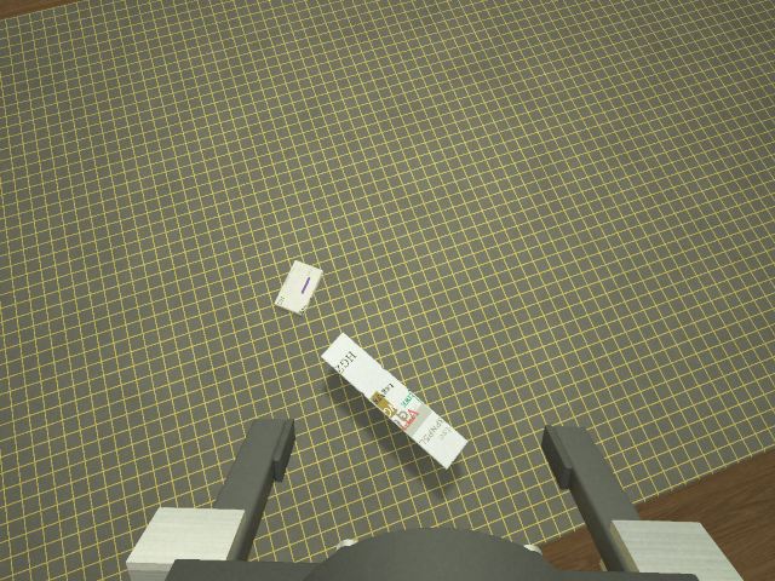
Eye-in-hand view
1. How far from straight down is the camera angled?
16 deg
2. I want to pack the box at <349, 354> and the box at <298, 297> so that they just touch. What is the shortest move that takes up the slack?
5.6 cm
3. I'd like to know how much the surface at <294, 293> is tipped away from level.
0 deg
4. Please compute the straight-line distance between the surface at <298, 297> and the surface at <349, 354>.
11.5 cm
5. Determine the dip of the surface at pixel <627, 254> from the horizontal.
0 deg
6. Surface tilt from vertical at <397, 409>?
90 deg
